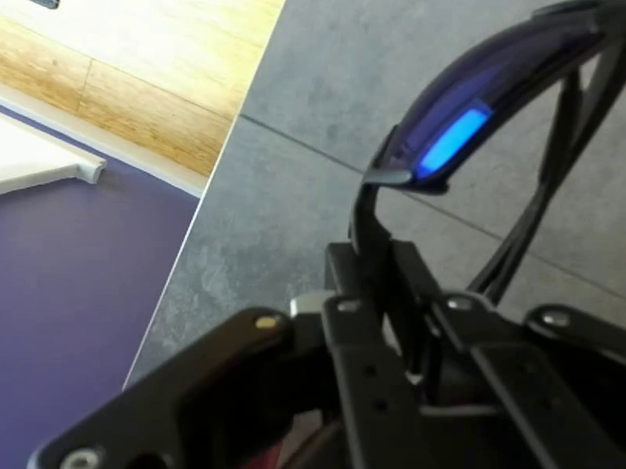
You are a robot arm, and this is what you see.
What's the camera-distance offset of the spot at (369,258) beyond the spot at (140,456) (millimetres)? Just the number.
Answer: 81
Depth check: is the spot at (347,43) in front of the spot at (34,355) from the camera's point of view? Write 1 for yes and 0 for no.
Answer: 1
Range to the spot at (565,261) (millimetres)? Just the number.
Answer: 247
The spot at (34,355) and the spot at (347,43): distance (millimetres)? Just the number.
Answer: 368
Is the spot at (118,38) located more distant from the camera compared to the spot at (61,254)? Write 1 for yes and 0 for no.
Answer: 1
